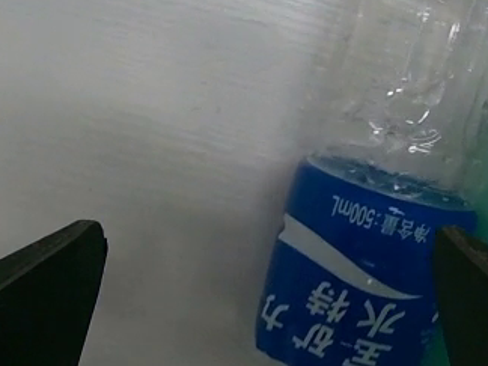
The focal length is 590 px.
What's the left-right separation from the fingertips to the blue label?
right: 0.025 metres
